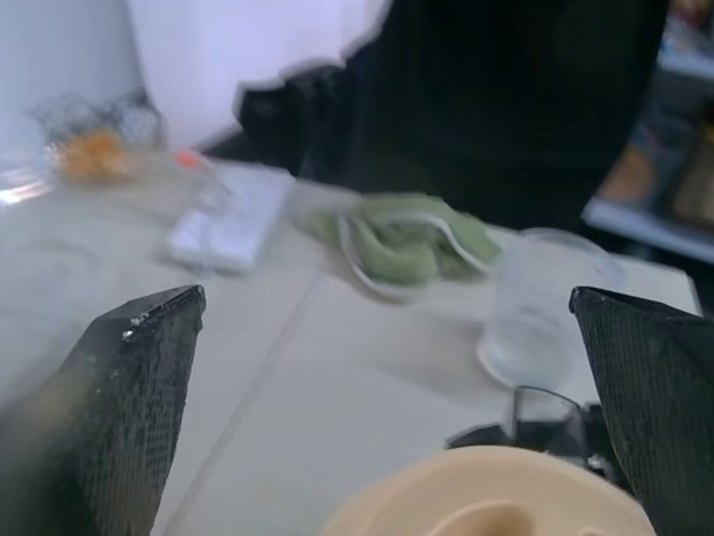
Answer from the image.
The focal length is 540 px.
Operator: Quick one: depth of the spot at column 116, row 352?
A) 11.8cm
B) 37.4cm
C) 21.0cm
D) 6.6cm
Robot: D
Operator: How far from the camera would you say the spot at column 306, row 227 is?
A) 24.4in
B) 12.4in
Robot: A
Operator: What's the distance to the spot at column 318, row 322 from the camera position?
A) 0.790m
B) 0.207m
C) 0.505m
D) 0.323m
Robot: C
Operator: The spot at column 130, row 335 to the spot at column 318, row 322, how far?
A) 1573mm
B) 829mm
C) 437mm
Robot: C
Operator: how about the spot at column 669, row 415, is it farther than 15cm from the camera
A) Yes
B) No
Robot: B
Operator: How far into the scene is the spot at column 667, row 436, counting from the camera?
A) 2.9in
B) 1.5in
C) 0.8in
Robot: A
